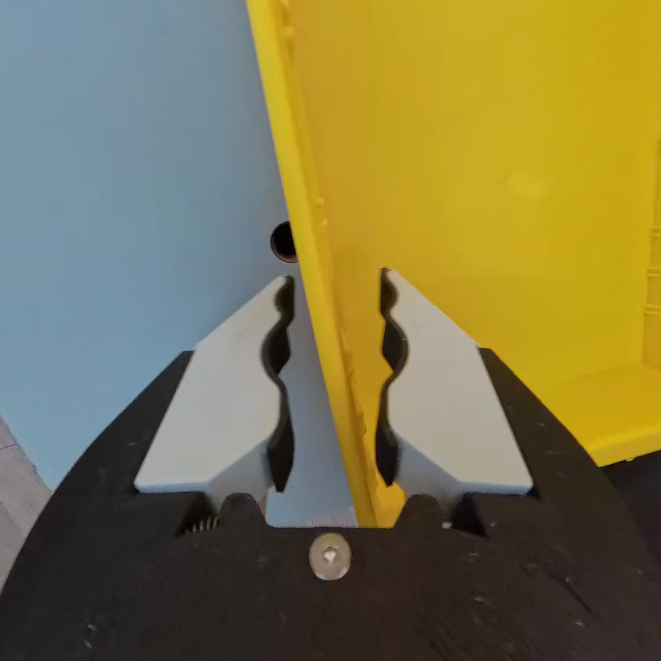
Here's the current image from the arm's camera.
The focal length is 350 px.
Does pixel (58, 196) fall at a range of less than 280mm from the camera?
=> yes
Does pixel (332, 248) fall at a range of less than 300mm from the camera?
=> yes
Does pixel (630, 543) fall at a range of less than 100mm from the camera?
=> yes
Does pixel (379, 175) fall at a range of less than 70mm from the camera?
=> no
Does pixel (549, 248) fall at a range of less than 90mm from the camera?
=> no
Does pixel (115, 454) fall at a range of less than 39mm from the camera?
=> no
